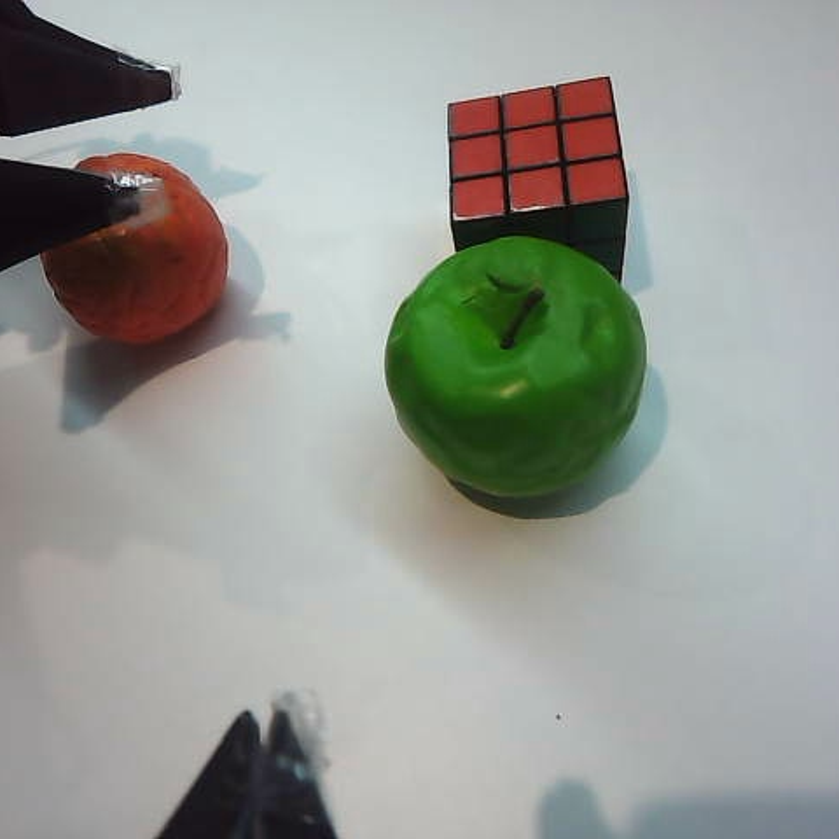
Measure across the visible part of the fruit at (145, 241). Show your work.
True span ≈ 7.0 cm
Opposite edges: (107, 337), (174, 168)
Span in pixels = √((174 − 107)² + (337 − 168)²) = 182 px
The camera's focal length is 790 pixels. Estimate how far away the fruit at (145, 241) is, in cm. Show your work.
Depth = focal length × true span ÷ span in pixels = 790 × 7.0 ÷ 182 = 30.4 cm
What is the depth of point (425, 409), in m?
0.234
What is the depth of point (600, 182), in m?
0.257
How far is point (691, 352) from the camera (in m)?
0.285
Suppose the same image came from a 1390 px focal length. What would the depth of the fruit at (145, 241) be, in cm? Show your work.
Depth = focal length × true span ÷ span in pixels = 1390 × 7.0 ÷ 182 = 53.5 cm
